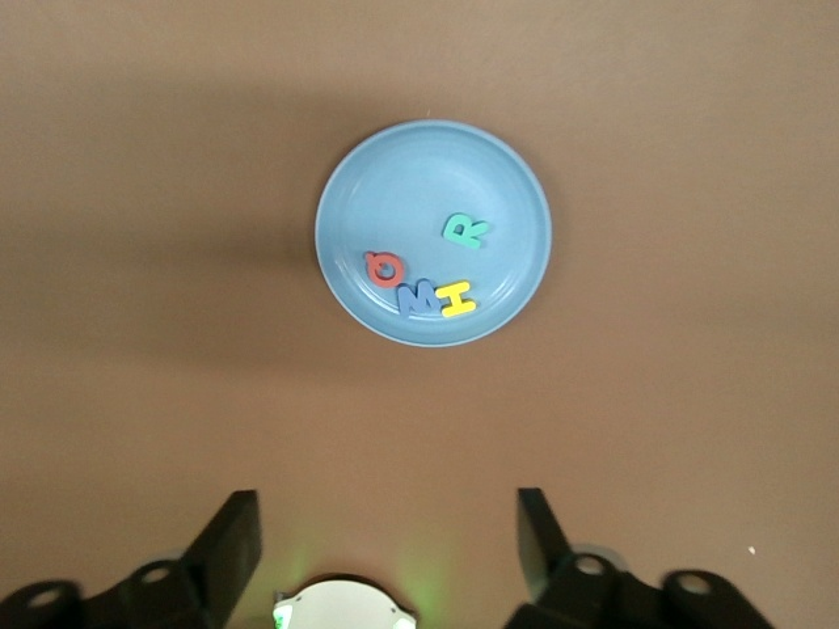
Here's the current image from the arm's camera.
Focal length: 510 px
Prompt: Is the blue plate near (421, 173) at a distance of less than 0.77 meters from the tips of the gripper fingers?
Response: Yes.

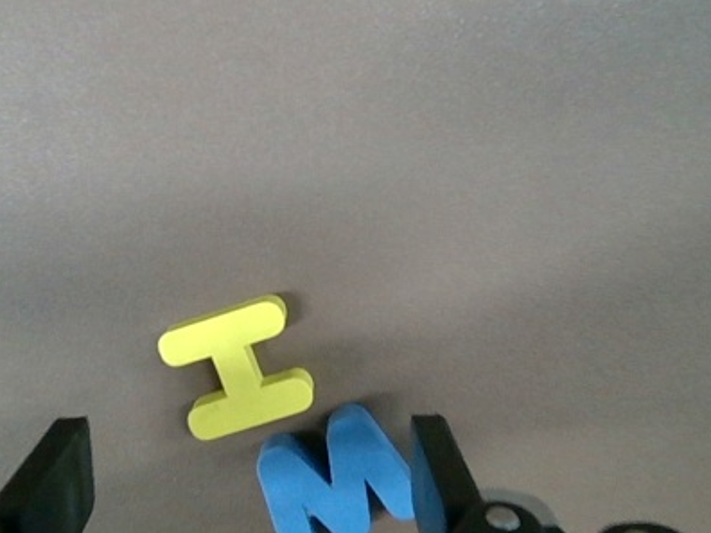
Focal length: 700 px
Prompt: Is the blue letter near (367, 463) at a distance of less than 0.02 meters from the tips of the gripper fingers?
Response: No.

